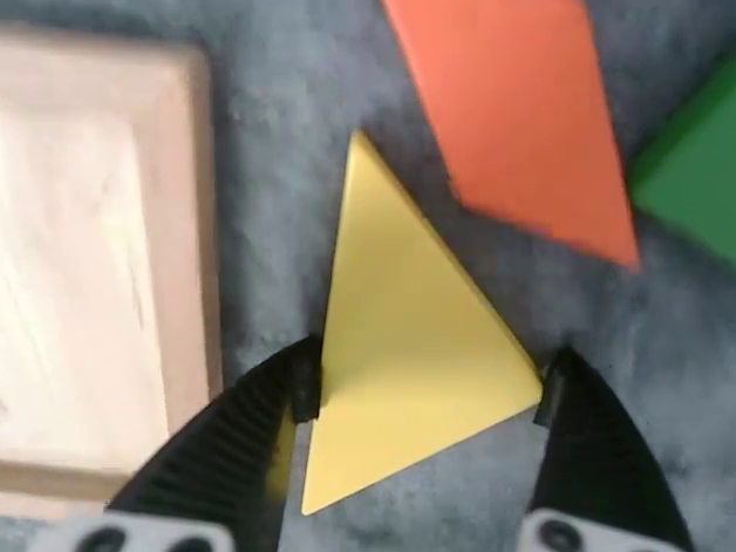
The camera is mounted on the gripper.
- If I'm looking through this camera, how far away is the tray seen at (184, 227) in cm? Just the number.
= 9.6
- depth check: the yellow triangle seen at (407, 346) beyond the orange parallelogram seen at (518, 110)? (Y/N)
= Y
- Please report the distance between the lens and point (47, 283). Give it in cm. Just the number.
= 11.1
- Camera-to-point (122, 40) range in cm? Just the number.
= 8.6
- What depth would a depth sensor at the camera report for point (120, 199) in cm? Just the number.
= 10.0
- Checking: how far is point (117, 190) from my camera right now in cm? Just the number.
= 9.9
